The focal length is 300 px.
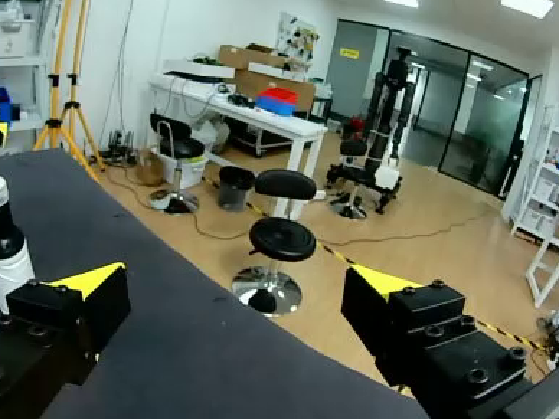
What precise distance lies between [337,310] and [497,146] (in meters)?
4.584

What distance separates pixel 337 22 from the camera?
4.995 m

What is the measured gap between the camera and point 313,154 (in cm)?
213.0

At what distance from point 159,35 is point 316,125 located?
5.706 ft

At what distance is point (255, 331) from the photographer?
15.94 inches

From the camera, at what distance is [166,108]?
8.845 ft

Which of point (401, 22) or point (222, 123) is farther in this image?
point (401, 22)

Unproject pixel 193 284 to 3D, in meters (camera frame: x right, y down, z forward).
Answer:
(-0.131, 0.121, 0.456)

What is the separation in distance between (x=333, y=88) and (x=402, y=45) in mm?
1637

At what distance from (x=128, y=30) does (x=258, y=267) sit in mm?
2197

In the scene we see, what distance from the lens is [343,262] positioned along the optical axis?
6.576 ft

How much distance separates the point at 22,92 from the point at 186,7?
5.789ft

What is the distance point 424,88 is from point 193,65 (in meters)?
4.242

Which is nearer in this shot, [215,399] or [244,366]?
[215,399]

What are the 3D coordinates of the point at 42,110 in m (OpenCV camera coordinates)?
(-1.621, -0.638, 1.538)

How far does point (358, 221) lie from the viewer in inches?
102.77

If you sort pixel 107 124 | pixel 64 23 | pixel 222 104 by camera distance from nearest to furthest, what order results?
pixel 64 23, pixel 222 104, pixel 107 124

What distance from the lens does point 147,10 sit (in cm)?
207.2

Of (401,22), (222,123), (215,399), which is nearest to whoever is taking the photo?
(215,399)

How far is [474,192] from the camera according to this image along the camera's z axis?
4.339 m

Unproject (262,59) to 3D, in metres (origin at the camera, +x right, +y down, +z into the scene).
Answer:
(-0.155, -1.665, 3.101)

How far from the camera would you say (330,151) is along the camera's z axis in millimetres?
4260

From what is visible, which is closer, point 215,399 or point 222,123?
point 215,399
